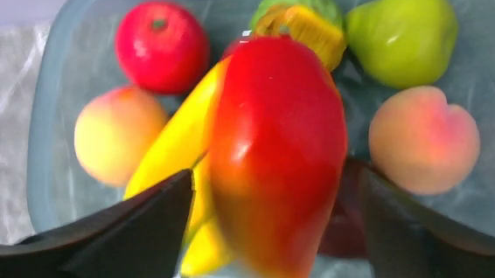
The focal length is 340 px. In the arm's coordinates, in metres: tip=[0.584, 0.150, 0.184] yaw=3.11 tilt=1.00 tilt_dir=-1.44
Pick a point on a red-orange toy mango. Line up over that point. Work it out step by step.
Red-orange toy mango: at (275, 160)
Where the gripper would land: (274, 179)
Offset right in the image ≈ 0.003 m
Offset up in the image ≈ 0.008 m
Image right, in the arm's axes = (cos(yaw), sin(yaw)) = (cos(3.11), sin(3.11)) = (-1.000, 0.032)
Image up, in the arm's axes = (-sin(yaw), cos(yaw)) = (-0.032, -1.000)
Move = offset right × image right + offset up × image up = 0.003 × (-1.000, 0.032) + 0.008 × (-0.032, -1.000) = (-0.003, -0.008) m
Goal = tip + move = (0.584, 0.150) + (-0.003, -0.008) = (0.581, 0.142) m
Length of the move = √((-0.003)² + (-0.008)²) = 0.009 m
Lined up already (within 0.02 m)? 0.009 < 0.02, so yes
